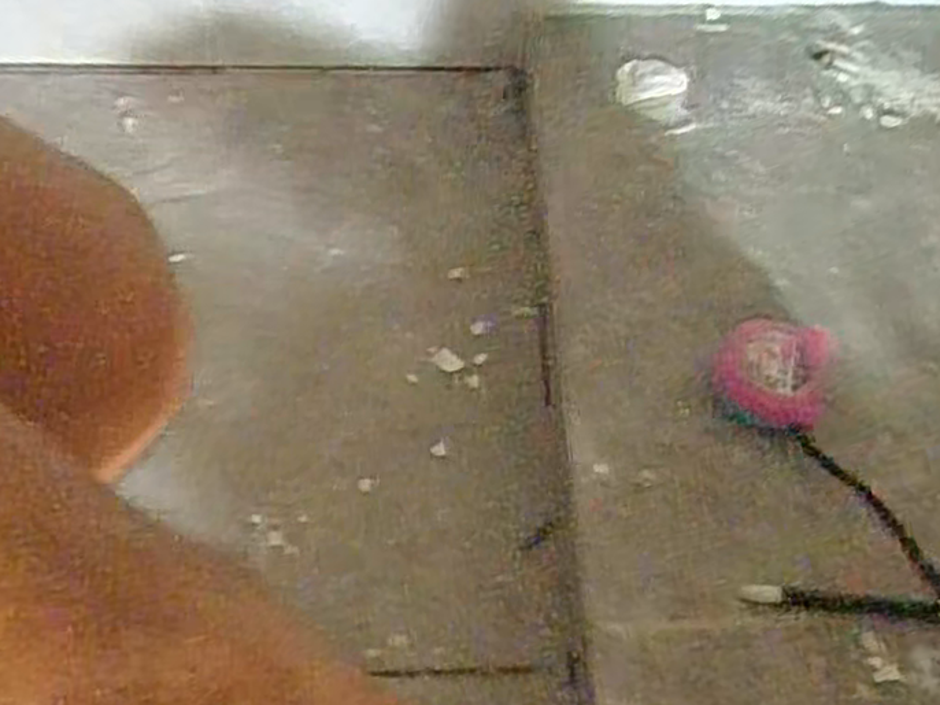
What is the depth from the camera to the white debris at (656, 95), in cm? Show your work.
Edges: (614, 86), (689, 86)
Physical size across the line of sight ≈ 5.9 cm
Apparent size = 689 − 614 = 75 px
Focal length ≈ 1000 px
Distance from the camera = focal length × physical size ÷ apparent size = 1000 × 5.9 ÷ 75 = 78.7 cm
